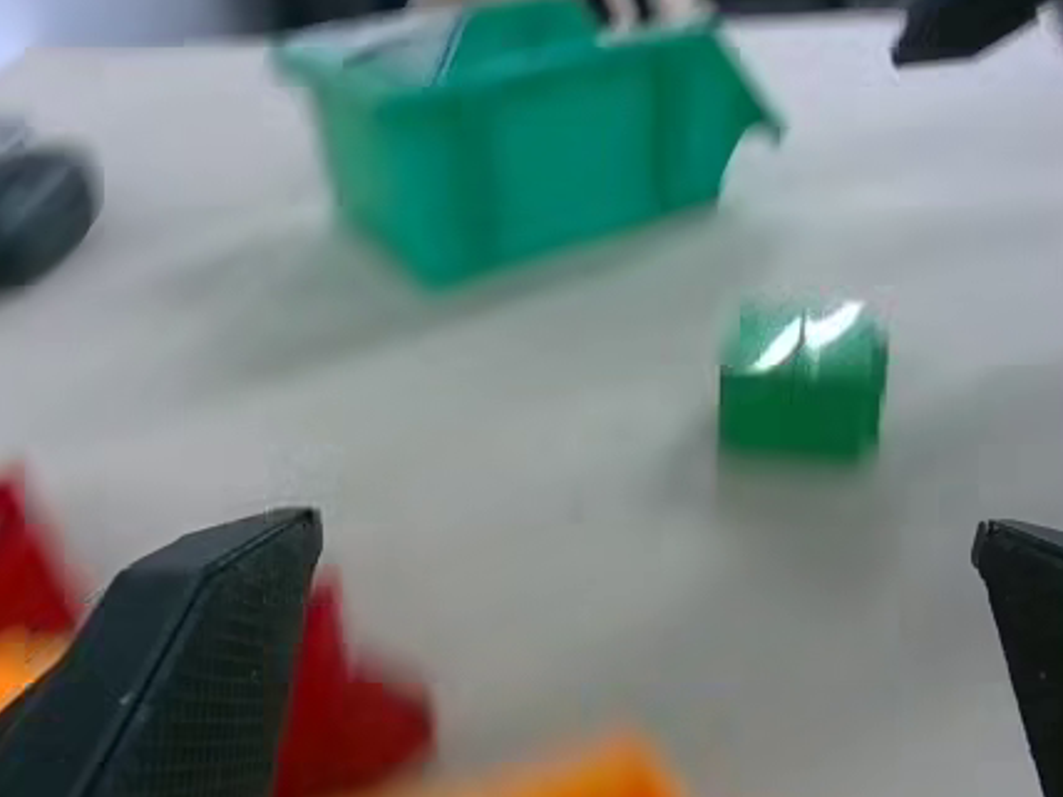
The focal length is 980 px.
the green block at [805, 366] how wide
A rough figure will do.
Looks like 41 millimetres.
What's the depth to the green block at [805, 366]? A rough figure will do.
250 millimetres from the camera.
